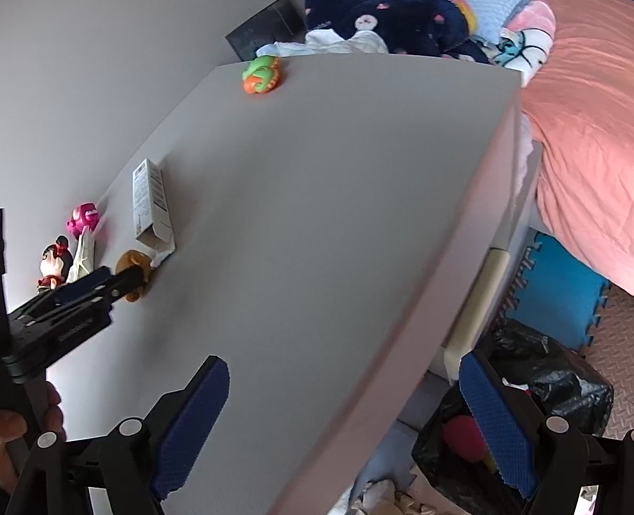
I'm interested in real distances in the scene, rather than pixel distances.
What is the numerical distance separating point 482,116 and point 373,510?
0.855 meters

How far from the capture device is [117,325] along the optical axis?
27.1cm

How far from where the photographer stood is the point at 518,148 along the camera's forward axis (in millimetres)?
296

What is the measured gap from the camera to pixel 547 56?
0.538 metres

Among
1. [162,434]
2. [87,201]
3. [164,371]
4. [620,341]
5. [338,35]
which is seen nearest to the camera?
[162,434]

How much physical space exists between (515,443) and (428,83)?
0.280 meters

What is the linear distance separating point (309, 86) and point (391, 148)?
0.504ft

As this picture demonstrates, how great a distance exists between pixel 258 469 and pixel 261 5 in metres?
0.693

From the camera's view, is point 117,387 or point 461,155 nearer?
point 461,155

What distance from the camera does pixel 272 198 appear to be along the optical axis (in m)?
0.253

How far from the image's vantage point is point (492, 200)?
25.4cm

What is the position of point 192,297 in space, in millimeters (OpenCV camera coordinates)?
(-96, 30, 240)

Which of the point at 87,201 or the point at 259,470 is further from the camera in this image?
the point at 87,201

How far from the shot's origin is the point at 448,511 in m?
0.597

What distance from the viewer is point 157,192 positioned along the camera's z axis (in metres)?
0.322

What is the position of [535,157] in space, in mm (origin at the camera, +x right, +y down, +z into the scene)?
(418, -200, 518)

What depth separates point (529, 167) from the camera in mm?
515

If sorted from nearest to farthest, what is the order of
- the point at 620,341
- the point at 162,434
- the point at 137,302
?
the point at 162,434, the point at 137,302, the point at 620,341

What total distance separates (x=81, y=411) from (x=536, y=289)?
1.021m

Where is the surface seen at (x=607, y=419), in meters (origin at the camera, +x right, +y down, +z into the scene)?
(0.550, 0.308, 0.382)

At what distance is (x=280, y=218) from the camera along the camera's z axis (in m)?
0.239

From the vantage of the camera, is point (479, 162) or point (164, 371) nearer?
point (479, 162)

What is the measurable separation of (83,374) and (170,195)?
217mm
